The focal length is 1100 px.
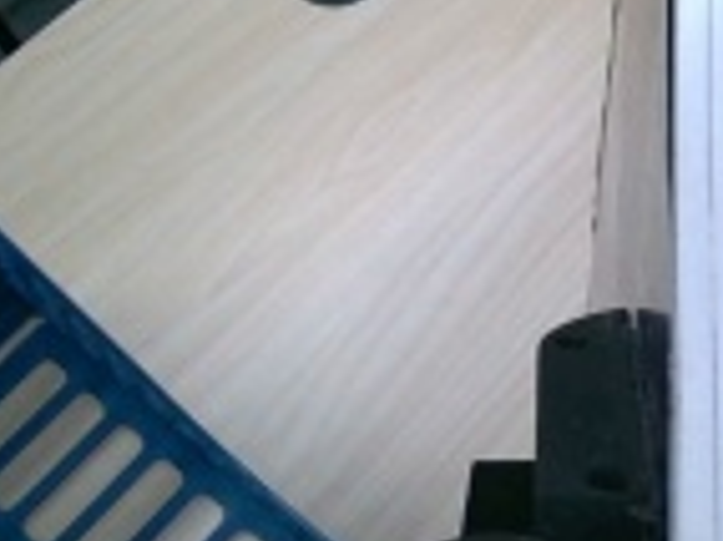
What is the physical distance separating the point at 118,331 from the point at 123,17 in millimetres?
172

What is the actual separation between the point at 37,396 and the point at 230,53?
7.52 inches

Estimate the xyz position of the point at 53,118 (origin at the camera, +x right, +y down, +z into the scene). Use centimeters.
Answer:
(-14.3, -7.1, 57.1)

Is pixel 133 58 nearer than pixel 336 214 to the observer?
No

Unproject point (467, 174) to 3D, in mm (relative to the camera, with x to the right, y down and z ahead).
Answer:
(51, -45, 522)

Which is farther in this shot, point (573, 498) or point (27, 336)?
point (27, 336)

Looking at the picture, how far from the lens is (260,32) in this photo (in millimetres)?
576

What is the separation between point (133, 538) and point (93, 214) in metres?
0.157

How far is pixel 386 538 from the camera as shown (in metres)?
0.452

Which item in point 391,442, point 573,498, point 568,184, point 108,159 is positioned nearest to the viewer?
point 573,498

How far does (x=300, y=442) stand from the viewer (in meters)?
0.477

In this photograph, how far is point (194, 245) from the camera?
1.732 feet

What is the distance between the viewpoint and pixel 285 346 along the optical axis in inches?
19.62

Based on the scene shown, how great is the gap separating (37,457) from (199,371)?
0.075 metres

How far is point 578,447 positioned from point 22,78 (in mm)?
541

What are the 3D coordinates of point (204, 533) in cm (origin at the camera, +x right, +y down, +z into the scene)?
(-6.3, 10.9, 46.6)

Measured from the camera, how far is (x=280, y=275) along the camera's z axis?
1.686 feet

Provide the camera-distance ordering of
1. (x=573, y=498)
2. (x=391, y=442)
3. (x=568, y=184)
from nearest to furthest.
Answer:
(x=573, y=498) < (x=391, y=442) < (x=568, y=184)

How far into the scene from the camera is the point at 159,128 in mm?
559

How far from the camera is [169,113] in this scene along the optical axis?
562 millimetres

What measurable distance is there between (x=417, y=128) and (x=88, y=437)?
20.4cm

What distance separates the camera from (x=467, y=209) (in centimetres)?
51.4

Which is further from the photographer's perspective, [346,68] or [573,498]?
[346,68]
